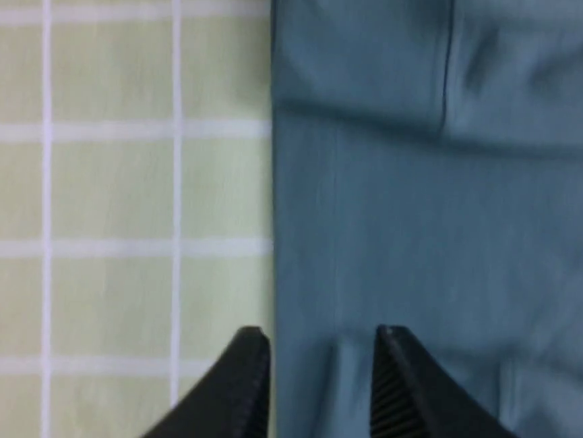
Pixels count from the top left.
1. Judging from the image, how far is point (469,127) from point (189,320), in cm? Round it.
12 cm
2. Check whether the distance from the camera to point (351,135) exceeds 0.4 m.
no
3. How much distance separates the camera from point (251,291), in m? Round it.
0.21 m
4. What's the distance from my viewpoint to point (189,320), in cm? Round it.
22 cm
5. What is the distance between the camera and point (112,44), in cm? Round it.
22 cm
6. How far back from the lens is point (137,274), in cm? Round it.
22 cm
